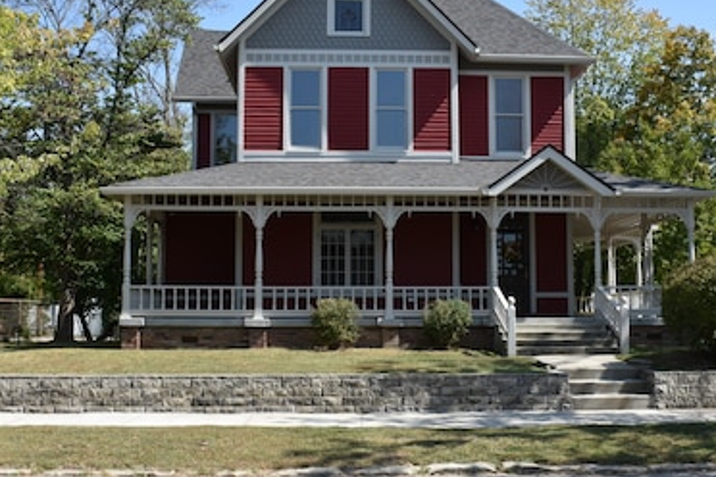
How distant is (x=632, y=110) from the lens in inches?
1577

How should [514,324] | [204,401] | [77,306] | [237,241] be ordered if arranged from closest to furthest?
[204,401], [514,324], [237,241], [77,306]

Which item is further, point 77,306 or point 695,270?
point 77,306

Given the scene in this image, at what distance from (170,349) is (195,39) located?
12466mm

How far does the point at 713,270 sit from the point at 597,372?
305cm

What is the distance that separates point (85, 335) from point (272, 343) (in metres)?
14.8

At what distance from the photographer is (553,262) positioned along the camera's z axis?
23781 millimetres

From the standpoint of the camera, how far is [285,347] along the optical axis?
21.7 metres

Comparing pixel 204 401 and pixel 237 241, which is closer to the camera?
pixel 204 401

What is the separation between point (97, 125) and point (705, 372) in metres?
22.3

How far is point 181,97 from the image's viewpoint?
1046 inches

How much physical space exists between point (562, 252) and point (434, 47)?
620cm

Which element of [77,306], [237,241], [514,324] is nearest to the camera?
[514,324]

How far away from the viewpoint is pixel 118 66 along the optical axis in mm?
33929

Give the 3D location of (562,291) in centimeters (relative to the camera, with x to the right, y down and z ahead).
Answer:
(519, 134, 2368)

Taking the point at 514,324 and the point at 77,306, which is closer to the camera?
the point at 514,324

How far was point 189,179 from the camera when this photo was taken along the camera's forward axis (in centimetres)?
2192

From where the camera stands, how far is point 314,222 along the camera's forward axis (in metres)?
23.7

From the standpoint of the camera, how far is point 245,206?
2170cm

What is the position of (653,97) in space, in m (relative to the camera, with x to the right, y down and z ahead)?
(12.61, -6.04, 39.49)

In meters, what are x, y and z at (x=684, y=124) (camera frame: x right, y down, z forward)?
(13.31, -4.67, 37.70)

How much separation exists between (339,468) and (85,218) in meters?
20.4

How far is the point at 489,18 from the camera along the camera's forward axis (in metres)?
26.2
